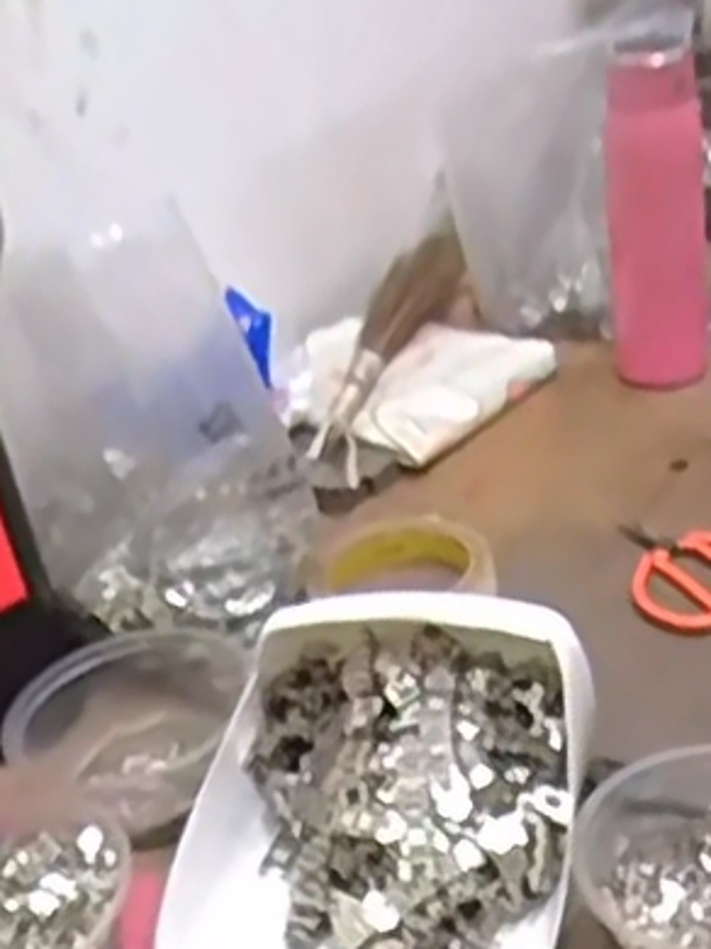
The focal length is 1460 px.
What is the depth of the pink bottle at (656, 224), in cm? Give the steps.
Opposite edges: (651, 28), (666, 387)
Real size ≈ 23.1 cm
Size in pixels = √((666 − 651)² + (387 − 28)²) = 359 px
Distance from the camera = focal length × real size ÷ size in pixels = 1460 × 23.1 ÷ 359 = 93.9 cm
